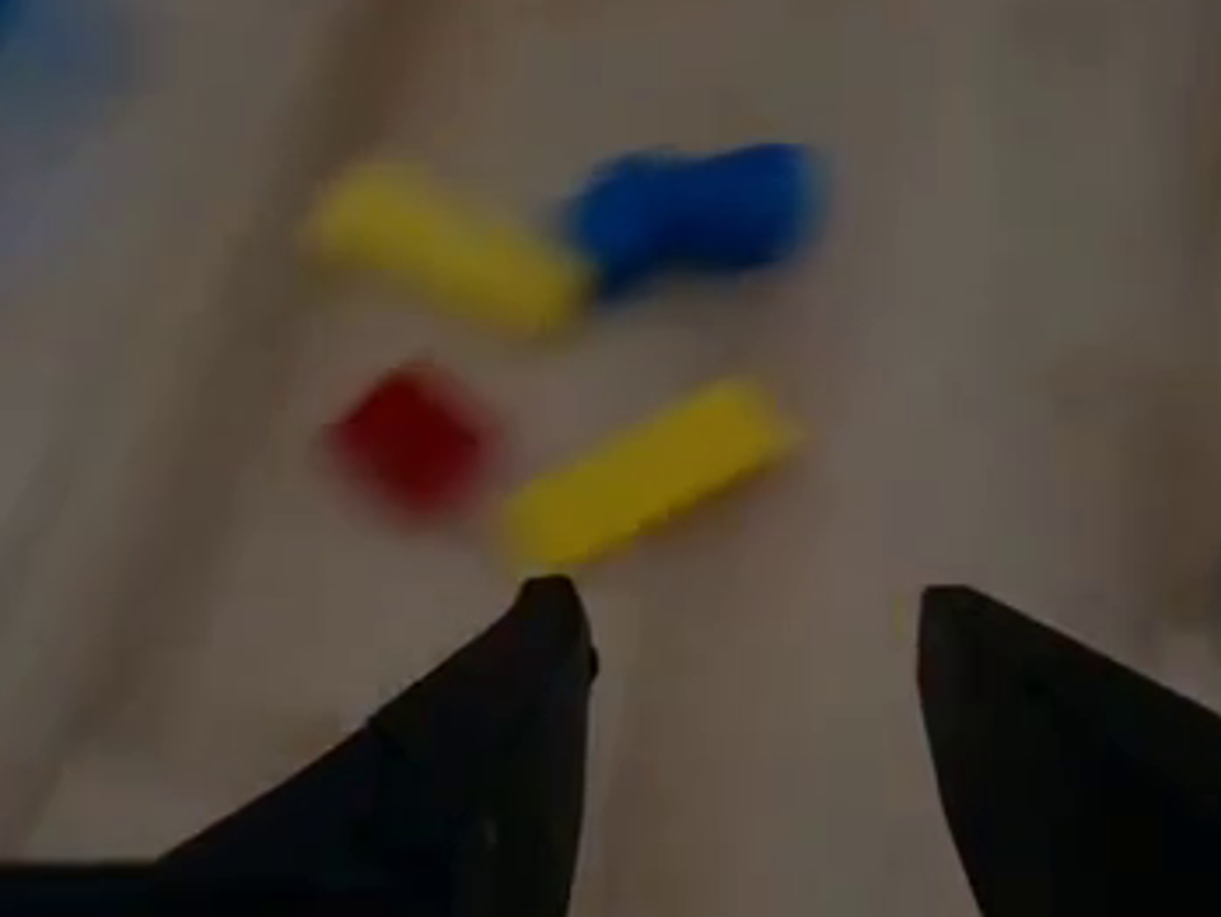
<question>left or right: which way does the yellow block at (722, 435) go to reach the red block at (414, 435)?
a. left
b. right</question>
<answer>a</answer>
<question>Quick check: is the red block at (414, 435) more than 6cm wide?
a. Yes
b. No</question>
<answer>b</answer>
<question>Suppose the fingers open to 4cm. Is the yellow block at (722, 435) too wide to slip between them?
a. Yes
b. No</question>
<answer>b</answer>
